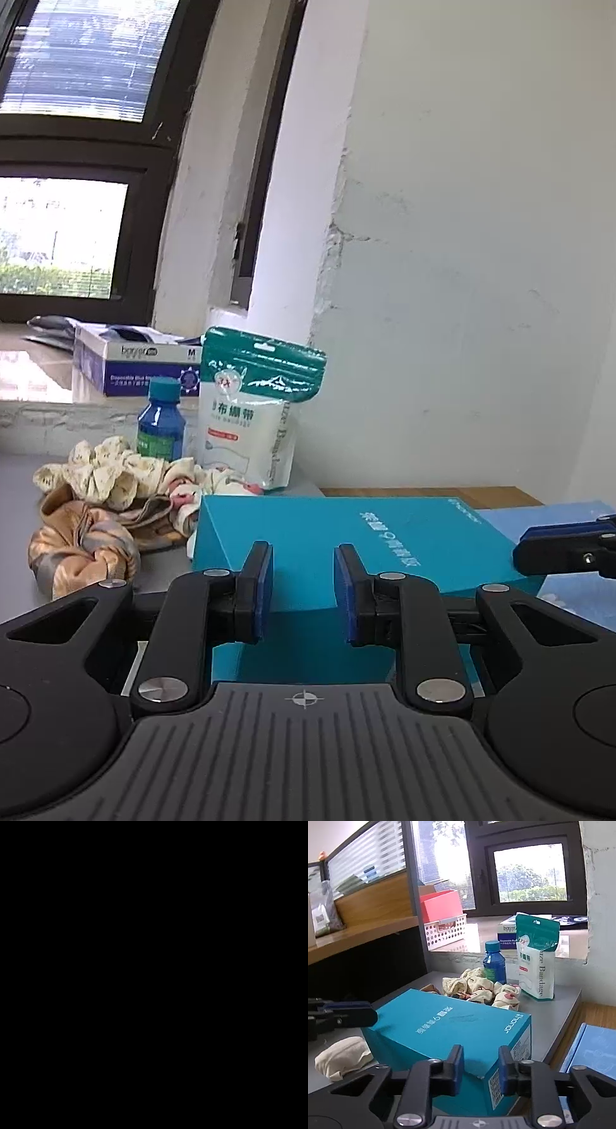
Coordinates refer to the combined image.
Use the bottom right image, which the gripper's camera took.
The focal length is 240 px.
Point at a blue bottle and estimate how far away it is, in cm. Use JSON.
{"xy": [495, 964], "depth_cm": 44.6}
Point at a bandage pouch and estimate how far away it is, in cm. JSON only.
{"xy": [536, 959], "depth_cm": 38.6}
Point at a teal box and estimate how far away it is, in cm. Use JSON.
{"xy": [456, 1022], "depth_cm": 19.8}
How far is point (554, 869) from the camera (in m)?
1.19
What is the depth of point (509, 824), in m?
1.17
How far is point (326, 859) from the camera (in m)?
0.76
